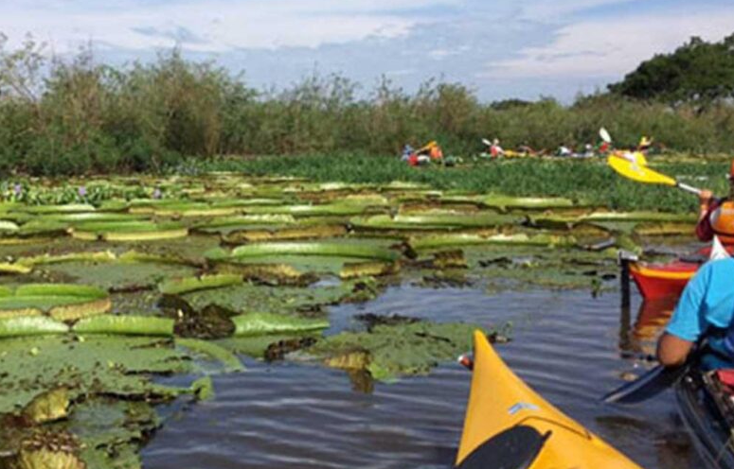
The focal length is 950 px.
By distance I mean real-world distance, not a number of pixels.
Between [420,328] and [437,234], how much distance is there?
12.9 feet

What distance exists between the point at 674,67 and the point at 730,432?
4557 cm

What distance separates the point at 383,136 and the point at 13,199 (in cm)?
1485

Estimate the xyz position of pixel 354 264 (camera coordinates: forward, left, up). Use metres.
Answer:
(7.33, 0.10, -0.23)

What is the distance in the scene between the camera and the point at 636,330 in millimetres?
6241

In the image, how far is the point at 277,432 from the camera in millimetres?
4123

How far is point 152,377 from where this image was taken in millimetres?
4664

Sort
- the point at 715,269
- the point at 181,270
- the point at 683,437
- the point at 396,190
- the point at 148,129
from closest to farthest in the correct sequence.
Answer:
the point at 715,269
the point at 683,437
the point at 181,270
the point at 396,190
the point at 148,129

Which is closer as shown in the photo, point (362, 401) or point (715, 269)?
point (715, 269)

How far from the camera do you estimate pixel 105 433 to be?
383 cm

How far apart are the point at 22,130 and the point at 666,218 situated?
13.0m

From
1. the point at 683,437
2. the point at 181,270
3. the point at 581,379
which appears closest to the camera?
the point at 683,437

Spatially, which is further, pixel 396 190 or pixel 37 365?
pixel 396 190

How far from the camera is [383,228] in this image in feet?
32.0

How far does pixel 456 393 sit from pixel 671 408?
1.02m

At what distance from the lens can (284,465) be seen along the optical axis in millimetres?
3755

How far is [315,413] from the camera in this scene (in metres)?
4.36

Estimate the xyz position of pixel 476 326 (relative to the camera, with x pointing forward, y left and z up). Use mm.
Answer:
(6026, -694, -584)

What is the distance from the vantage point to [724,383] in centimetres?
346

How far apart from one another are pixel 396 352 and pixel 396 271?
94.5 inches

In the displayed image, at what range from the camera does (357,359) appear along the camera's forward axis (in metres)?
4.97

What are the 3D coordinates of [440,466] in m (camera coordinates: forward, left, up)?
(3.79, -0.29, -0.93)

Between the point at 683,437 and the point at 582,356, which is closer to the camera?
the point at 683,437
